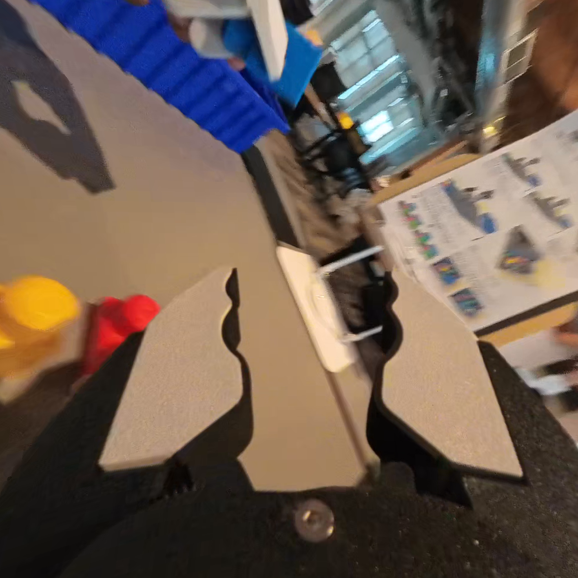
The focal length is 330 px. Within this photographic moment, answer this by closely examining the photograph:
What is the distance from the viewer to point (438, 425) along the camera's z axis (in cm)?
6.7

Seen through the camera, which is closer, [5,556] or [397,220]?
[5,556]

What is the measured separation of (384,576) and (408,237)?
58.6 centimetres

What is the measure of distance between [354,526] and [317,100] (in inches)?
116.79

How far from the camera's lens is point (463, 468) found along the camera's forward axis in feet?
0.195

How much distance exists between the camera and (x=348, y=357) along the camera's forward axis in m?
0.593

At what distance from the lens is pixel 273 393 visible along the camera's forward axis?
361mm

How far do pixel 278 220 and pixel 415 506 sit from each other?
590 millimetres

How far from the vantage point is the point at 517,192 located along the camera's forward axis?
0.539 meters

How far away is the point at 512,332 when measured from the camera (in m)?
0.484

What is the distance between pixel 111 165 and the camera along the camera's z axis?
0.316 meters

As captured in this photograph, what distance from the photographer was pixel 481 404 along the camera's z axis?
7.1 centimetres

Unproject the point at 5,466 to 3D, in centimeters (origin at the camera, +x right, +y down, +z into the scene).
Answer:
(-13.0, 8.2, 16.2)

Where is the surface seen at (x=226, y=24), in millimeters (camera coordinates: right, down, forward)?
(-35, -155, 195)

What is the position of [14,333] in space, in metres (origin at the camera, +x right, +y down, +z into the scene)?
(-0.116, 0.019, 0.149)

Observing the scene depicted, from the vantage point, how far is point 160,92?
452 millimetres

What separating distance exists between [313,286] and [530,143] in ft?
1.511

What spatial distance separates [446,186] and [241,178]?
14.43 inches

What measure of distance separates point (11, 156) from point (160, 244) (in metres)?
0.117

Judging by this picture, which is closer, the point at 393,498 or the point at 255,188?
the point at 393,498
